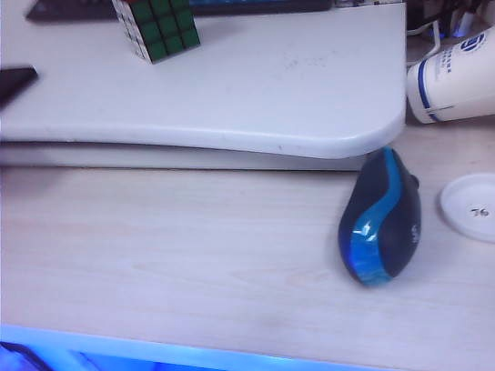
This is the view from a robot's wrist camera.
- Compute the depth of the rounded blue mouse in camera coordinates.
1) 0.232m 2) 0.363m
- 1
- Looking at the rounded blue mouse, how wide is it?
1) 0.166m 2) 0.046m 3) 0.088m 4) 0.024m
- 2
